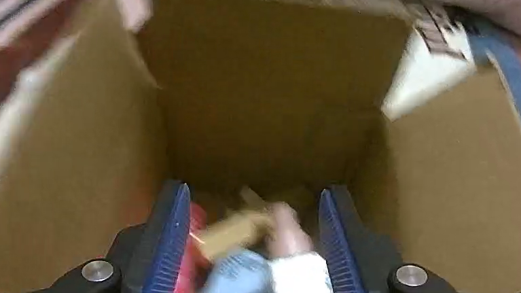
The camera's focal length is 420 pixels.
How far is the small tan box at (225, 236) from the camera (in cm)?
25.3
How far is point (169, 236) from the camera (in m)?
0.093
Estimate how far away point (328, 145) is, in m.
0.248
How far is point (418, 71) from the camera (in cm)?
44.9
